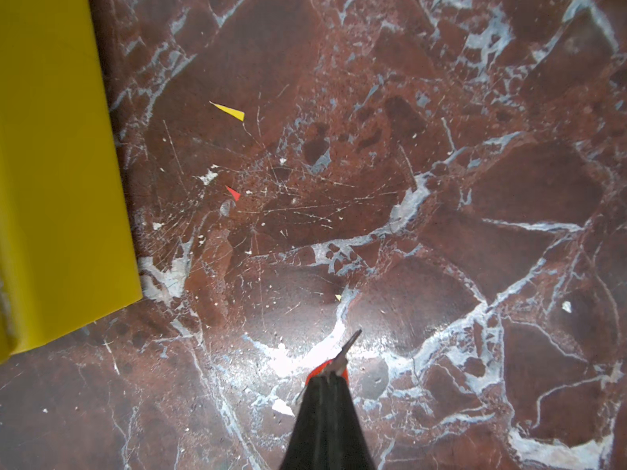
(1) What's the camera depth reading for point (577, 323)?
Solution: 15.9 centimeters
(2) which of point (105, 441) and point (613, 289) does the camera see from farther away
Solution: Point (105, 441)
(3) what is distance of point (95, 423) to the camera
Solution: 21.5 centimeters
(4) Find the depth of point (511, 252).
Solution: 16.1 centimeters
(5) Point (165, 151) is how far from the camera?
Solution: 18.5 centimeters
